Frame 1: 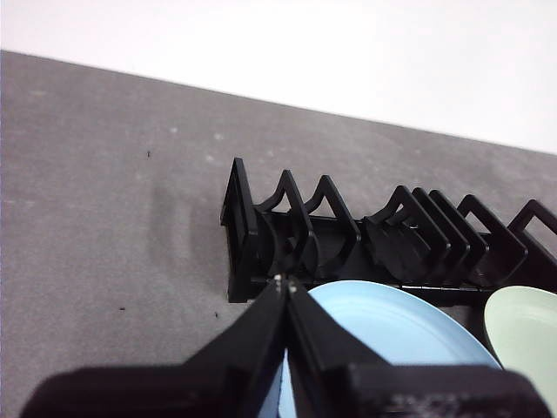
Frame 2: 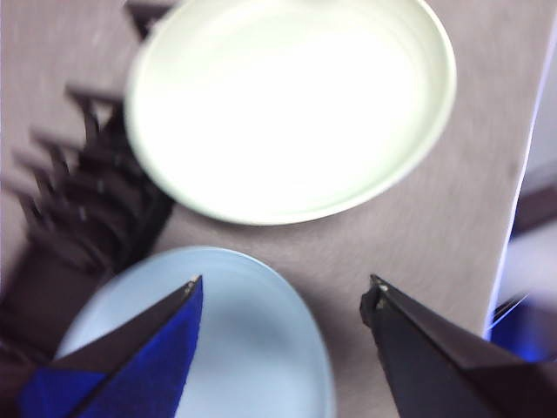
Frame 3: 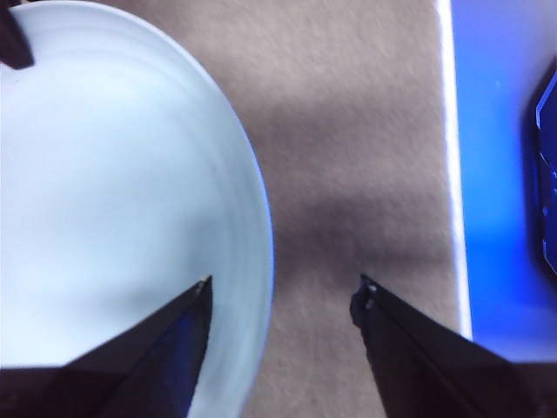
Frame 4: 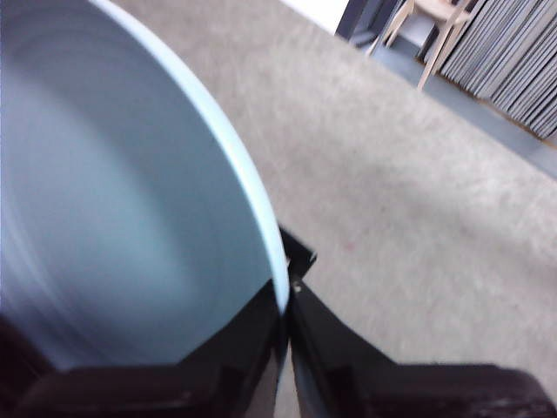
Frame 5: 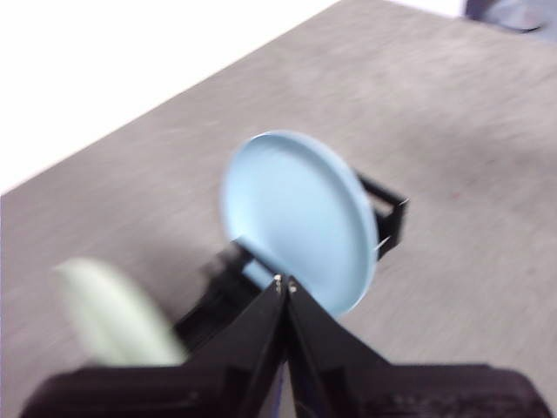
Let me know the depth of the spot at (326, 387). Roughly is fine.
3 inches
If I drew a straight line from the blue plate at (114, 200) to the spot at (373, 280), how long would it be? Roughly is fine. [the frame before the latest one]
12 inches
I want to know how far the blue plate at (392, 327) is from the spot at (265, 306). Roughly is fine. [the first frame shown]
12 inches
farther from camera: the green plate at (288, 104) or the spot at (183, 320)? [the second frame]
the green plate at (288, 104)
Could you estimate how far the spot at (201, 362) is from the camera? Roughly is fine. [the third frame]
5 inches
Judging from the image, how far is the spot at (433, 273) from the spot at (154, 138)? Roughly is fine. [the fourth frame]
15 inches
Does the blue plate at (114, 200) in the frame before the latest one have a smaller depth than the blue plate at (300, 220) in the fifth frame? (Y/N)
Y
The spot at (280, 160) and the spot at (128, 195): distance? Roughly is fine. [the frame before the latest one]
13 inches
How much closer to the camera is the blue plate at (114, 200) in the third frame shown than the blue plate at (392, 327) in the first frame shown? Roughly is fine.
7 inches
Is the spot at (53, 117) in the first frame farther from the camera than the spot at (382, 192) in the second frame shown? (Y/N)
Y
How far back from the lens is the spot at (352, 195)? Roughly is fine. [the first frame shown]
22 inches
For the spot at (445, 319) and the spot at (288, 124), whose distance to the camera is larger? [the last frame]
the spot at (288, 124)
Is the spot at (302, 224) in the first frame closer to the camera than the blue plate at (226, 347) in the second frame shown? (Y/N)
N
